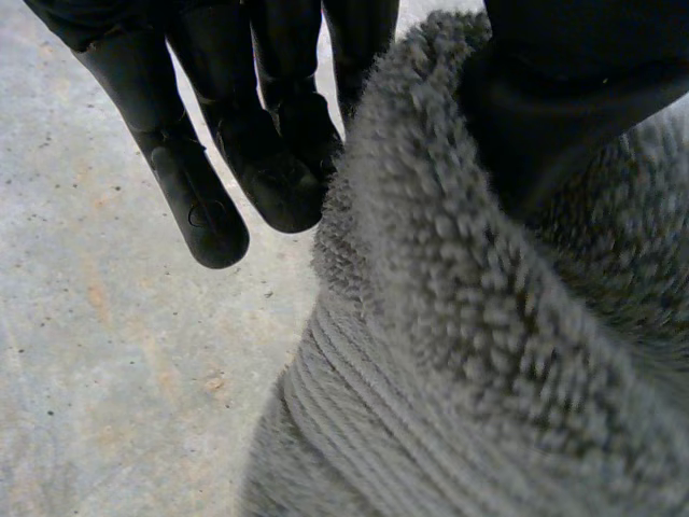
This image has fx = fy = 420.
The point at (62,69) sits 27.6 inches from the camera.
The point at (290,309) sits 23.8 inches from the camera.
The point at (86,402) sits 21.1 inches from the camera.
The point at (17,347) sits 21.6 inches from the camera.
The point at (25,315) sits 22.1 inches from the camera.
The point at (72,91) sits 27.1 inches from the camera.
